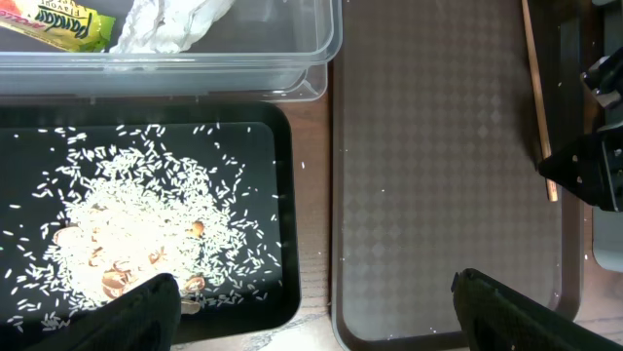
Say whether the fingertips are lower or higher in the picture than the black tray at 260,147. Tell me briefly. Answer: The fingertips are lower in the picture.
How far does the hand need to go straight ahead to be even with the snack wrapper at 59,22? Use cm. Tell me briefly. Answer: Roughly 20.0cm.
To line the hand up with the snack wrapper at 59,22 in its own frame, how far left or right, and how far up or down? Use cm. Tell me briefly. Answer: It's 19.8cm left and 7.2cm up.
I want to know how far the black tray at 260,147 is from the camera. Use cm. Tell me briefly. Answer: It's 29.5cm away.
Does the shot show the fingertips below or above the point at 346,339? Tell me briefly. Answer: The fingertips appear above the point at 346,339 in the shot.
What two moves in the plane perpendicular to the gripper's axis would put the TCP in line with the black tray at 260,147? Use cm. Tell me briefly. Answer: The gripper should go 4.9cm left and 3.4cm down.
